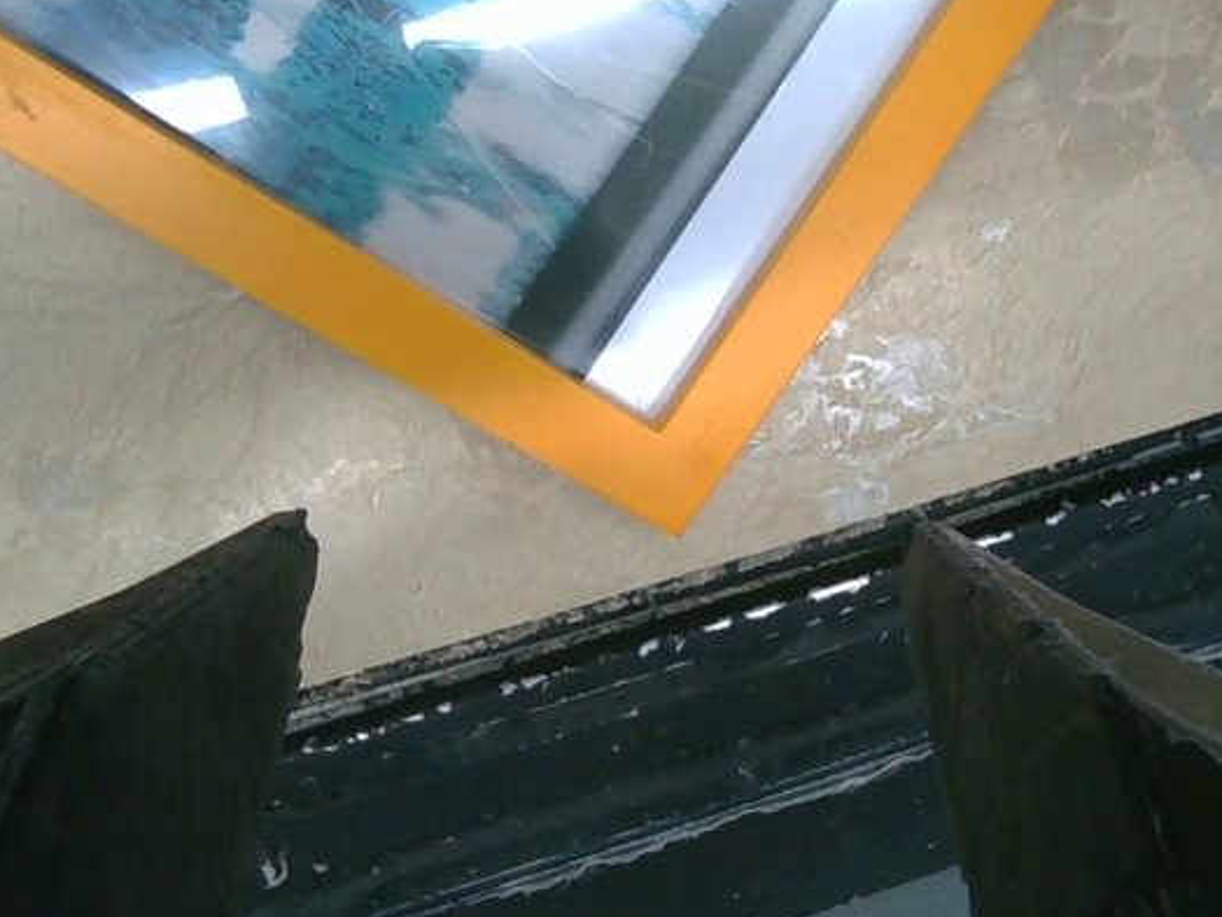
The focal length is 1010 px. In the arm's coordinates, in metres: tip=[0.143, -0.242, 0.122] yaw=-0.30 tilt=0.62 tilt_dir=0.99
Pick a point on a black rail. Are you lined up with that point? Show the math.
Black rail: at (1155, 551)
Where the gripper would land if lowered straight down: (546, 378)
Error right in the picture ≈ 0.186 m
Error up in the picture ≈ -0.066 m
Picture right, in the arm's axes = (cos(yaw), sin(yaw)) = (cos(-0.30), sin(-0.30)) = (0.955, -0.296)
Picture up, in the arm's axes = (-sin(yaw), cos(yaw)) = (0.296, 0.955)
Move = error right × picture right + error up × picture up = 0.186 × (0.955, -0.296) + (-0.066) × (0.296, 0.955) = (0.158, -0.118) m
Target = tip + move = (0.143, -0.242) + (0.158, -0.118) = (0.301, -0.360) m
Length of the move = √(0.158² + (-0.118)²) = 0.197 m
Lined up (within 0.02 m)? 0.197 ≥ 0.02, so no
